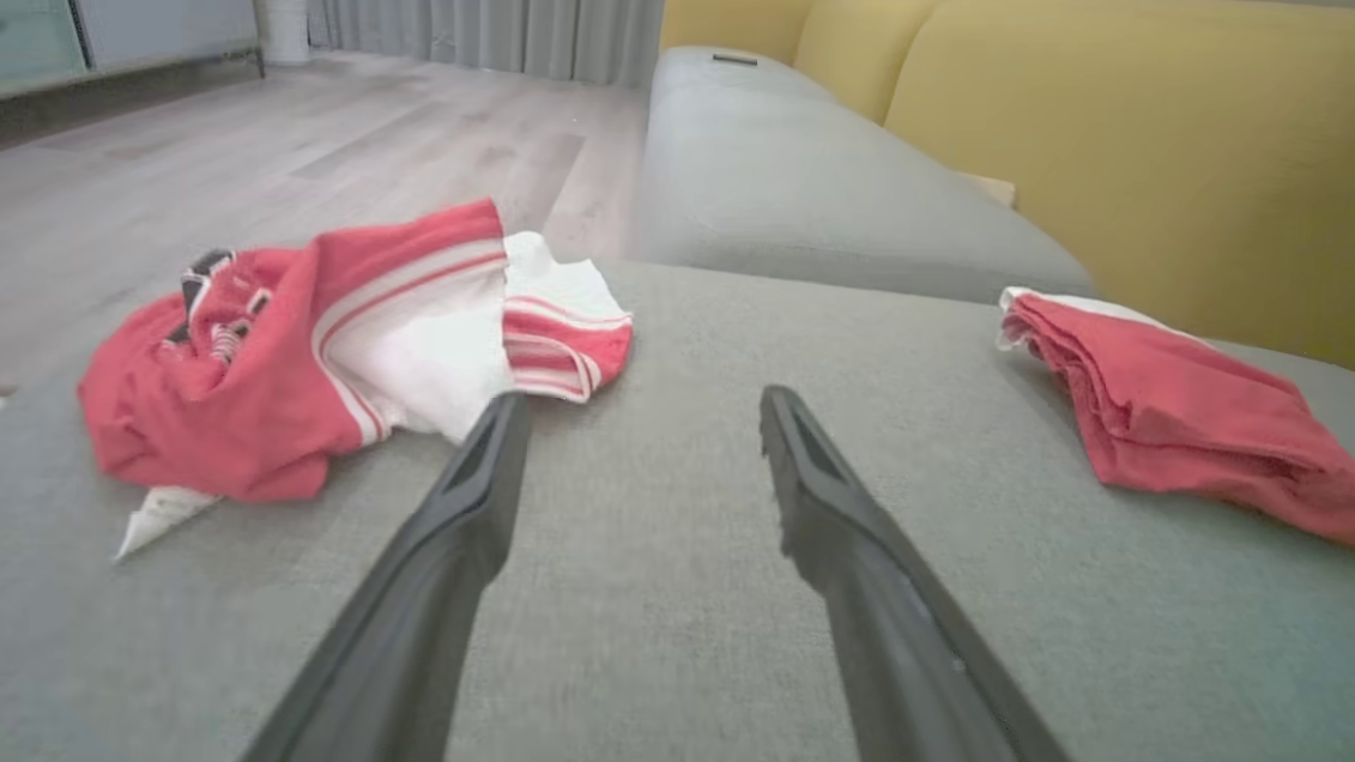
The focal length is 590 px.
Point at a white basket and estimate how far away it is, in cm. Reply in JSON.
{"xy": [288, 50], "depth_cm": 287.9}
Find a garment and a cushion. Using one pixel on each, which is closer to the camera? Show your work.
Garment: at (351, 338), depth ≈ 27.6 cm
Cushion: at (788, 194), depth ≈ 75.4 cm
Comparison: 27.6 < 75.4
Answer: garment
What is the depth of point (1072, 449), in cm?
31.4
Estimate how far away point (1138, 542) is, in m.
0.26
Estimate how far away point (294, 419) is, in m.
0.22
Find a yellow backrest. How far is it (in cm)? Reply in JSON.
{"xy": [1187, 122], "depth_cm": 68.9}
